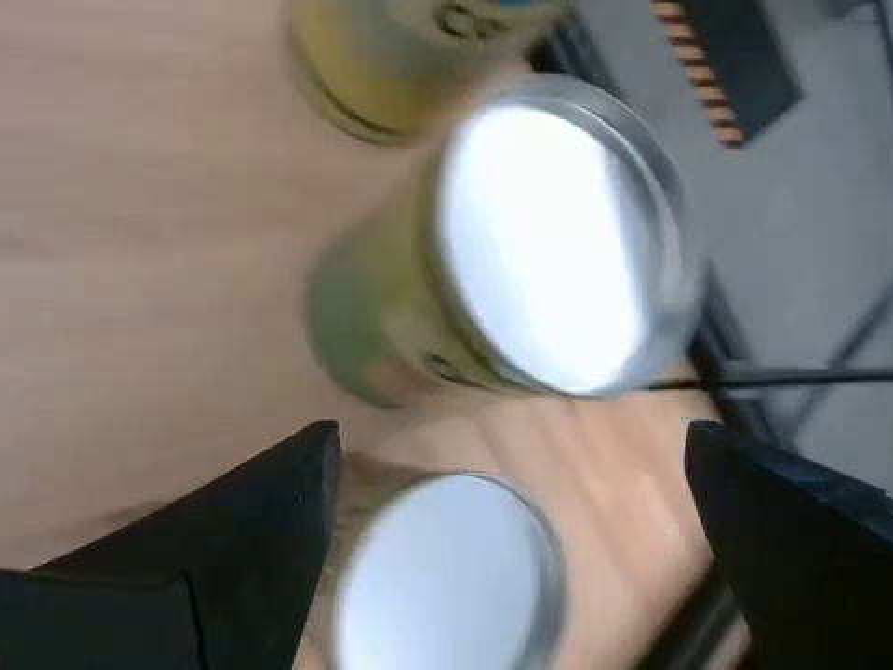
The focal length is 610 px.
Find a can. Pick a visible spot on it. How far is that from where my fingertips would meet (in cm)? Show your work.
Where the fingertips would meet: at (525, 442), depth ≈ 10.9 cm
Can: at (510, 285), depth ≈ 12.2 cm
Forward = object depth − fingertip depth = 12.2 − 10.9 = 1.3 cm
Right of the fingertips ≈ -0.2 cm
Down from the fingertips ≈ -2.9 cm
Distance = √(forward² + right² + down²) = √(1.3² + (-0.2)² + (-2.9)²) = 3.2 cm
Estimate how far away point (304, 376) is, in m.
0.197
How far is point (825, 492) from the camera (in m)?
0.076
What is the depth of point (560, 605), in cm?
17.5
